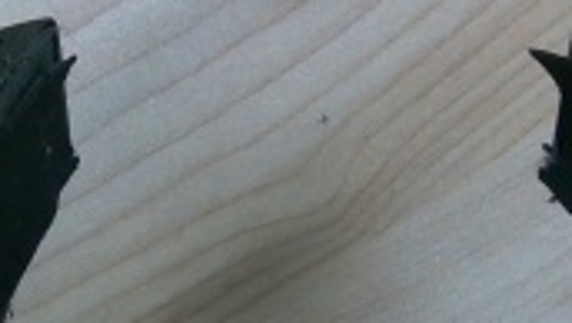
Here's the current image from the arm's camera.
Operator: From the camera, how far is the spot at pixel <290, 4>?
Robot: ~15.9 cm.
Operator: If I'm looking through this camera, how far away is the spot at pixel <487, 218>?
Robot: ~15.1 cm.
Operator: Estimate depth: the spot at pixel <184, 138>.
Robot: ~14.9 cm.
